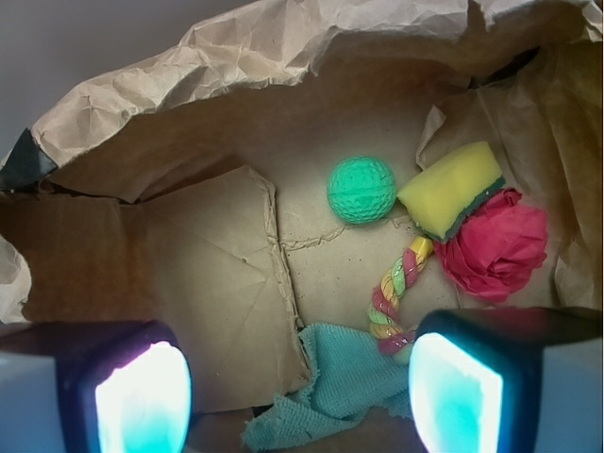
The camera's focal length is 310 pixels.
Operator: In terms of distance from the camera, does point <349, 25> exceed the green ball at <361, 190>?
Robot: nope
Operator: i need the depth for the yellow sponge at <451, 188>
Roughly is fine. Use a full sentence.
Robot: The yellow sponge at <451, 188> lies at roughly 6 inches from the camera.
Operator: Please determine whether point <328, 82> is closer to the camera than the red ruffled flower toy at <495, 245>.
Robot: nope
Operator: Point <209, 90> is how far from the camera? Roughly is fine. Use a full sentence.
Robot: Point <209, 90> has a depth from the camera of 4 inches.
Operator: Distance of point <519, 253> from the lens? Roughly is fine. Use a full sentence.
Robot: The distance between the lens and point <519, 253> is 5 inches.
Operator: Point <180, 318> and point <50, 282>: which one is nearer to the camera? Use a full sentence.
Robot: Of point <180, 318> and point <50, 282>, the camera is closer to point <50, 282>.
